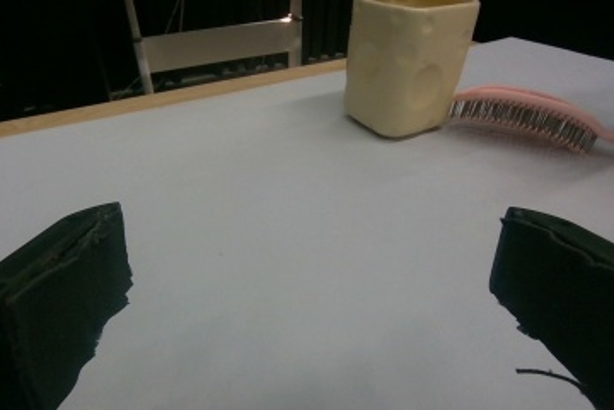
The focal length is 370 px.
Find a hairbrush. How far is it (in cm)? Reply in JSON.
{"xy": [519, 110], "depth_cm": 32.3}
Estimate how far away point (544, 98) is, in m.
0.312
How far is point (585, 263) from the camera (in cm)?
6.6
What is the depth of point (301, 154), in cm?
32.6
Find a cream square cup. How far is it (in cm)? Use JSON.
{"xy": [411, 35], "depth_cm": 28.3}
